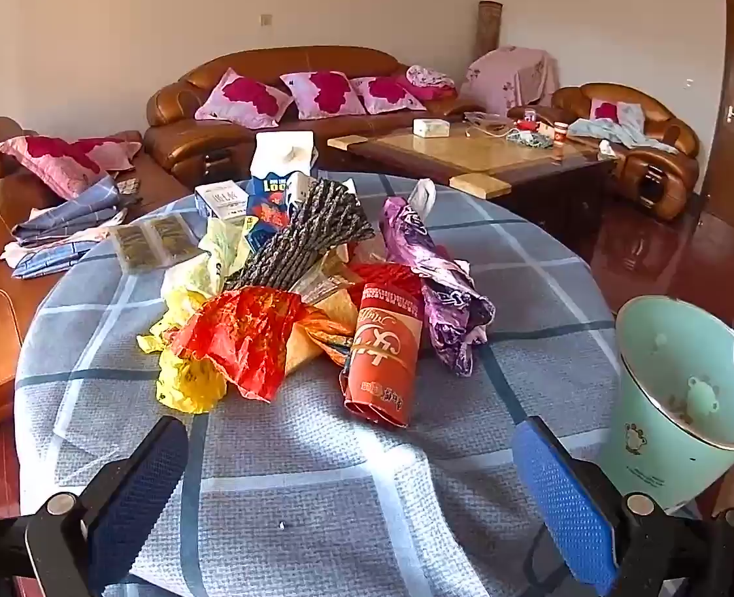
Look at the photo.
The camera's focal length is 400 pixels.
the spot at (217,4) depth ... 211.2 centimeters
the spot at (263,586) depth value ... 14.8 centimeters
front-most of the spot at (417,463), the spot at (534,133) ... the spot at (417,463)
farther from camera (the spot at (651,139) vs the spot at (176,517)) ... the spot at (651,139)
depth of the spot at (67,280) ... 36.2 centimeters
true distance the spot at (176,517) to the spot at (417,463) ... 13.2 centimeters
